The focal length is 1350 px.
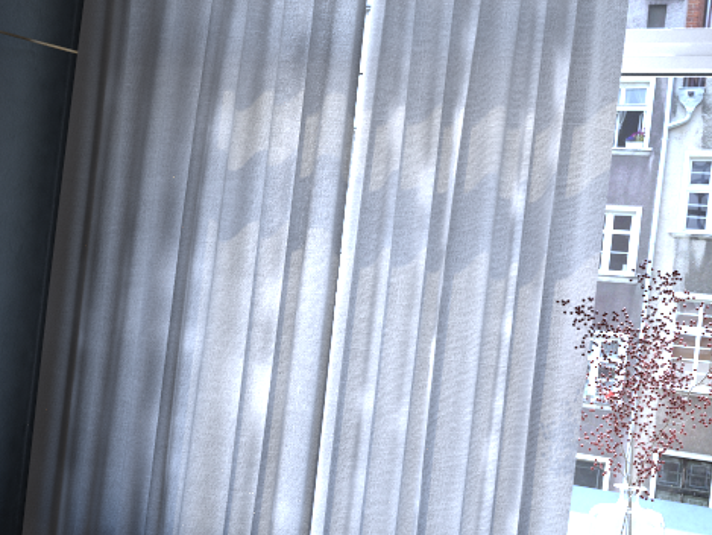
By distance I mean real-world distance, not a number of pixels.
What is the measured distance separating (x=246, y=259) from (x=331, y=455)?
0.60 metres

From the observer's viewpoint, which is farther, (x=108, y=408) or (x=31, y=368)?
(x=31, y=368)

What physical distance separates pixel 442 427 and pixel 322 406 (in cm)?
34

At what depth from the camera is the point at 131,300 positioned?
375 cm

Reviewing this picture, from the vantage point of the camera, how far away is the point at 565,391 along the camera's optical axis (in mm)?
3061

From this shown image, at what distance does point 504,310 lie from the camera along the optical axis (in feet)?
10.3

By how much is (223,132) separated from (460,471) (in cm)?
114

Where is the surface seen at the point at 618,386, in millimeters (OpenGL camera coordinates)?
(611, -278, -3142)

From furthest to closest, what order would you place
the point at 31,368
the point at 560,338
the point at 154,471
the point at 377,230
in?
the point at 31,368
the point at 154,471
the point at 377,230
the point at 560,338

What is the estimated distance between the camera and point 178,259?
3.63 metres

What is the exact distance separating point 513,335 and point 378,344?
1.28 feet

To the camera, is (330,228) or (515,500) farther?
(330,228)

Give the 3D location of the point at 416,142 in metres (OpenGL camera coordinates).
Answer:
(0.15, 0.30, -3.28)

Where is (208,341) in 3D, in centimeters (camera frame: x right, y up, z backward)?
(-39, -20, -355)

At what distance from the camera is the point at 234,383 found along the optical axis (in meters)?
3.56

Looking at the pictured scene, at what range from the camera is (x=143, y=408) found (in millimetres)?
3649

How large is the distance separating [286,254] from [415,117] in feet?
1.61

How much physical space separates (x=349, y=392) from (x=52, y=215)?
1312 mm

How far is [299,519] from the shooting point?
3.39 m

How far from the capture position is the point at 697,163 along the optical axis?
337 cm

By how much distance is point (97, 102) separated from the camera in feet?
12.6

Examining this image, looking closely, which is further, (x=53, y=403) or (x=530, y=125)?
(x=53, y=403)

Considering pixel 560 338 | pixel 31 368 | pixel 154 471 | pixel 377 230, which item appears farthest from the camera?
pixel 31 368
